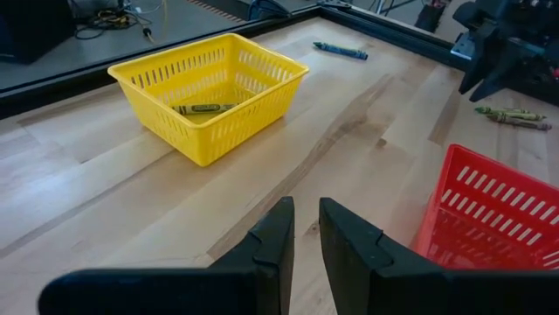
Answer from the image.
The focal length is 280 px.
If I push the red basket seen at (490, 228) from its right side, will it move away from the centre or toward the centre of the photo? toward the centre
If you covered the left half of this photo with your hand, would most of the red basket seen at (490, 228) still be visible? yes
